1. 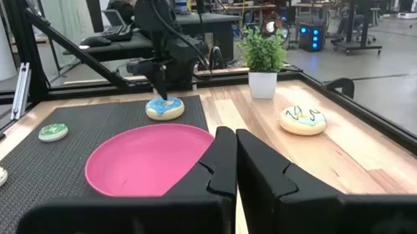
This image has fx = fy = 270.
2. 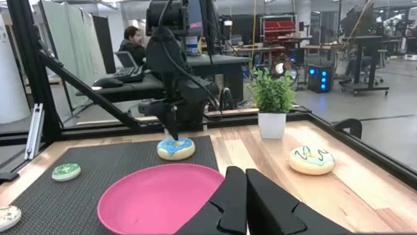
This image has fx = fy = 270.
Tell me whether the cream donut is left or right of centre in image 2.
Right
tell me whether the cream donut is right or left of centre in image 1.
Right
